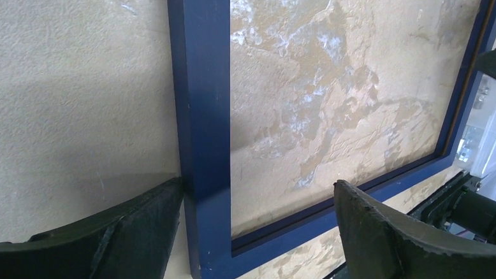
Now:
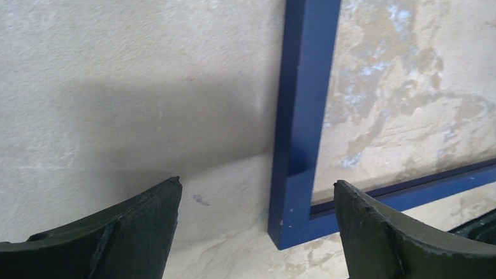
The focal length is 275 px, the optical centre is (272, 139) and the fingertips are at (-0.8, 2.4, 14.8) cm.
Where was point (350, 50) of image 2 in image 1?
[288, 83]
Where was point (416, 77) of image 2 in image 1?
[355, 93]
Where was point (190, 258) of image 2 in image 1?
out of view
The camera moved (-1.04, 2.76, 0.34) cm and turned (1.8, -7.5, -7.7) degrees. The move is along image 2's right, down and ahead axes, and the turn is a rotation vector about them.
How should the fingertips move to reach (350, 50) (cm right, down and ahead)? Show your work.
Same point in image 1: (288, 83)
Lens distortion: small
With the camera's turn undone = (288, 83) rotated by (-1.8, 7.5, 7.7) degrees = (331, 96)
Disparity in y = 96 − 50 = 46 px
Pixels from centre = 96 − 139 = -43 px
Depth = (focal length × move down − pixels from centre × move ahead) / disparity = (275 × 2.76 − (-43) × 0.34) / 46 = (759 − (-14.62)) / 46 = 773.62 / 46 = 16.8 cm
Right of the camera = (x − centre x) × depth / focal length = (350 − 272) × 16.8 / 275 = 4.8 cm
Down from the camera = (y − centre y) × depth / focal length = (50 − 139) × 16.8 / 275 = -5.4 cm
Offset = (right, down, depth) − fingertips = (4.8, -5.4, 16.8) − (-0.8, 2.4, 14.8) = (5.6, -7.8, 2.0) cm
Between the fingers? no
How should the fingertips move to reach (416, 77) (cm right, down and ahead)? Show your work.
Same point in image 1: (355, 93)
Lens distortion: small
With the camera's turn undone = (355, 93) rotated by (-1.8, 7.5, 7.7) degrees = (401, 114)
Disparity in y = 114 − 77 = 37 px
Pixels from centre = 114 − 139 = -25 px
Depth = (focal length × move down − pixels from centre × move ahead) / disparity = (275 × 2.76 − (-25) × 0.34) / 37 = (759 − (-8.5)) / 37 = 767.5 / 37 = 20.7 cm
Right of the camera = (x − centre x) × depth / focal length = (416 − 272) × 20.7 / 275 = 10.8 cm
Down from the camera = (y − centre y) × depth / focal length = (77 − 139) × 20.7 / 275 = -4.7 cm
Offset = (right, down, depth) − fingertips = (10.8, -4.7, 20.7) − (-0.8, 2.4, 14.8) = (11.6, -7.1, 5.9) cm
Between the fingers? no
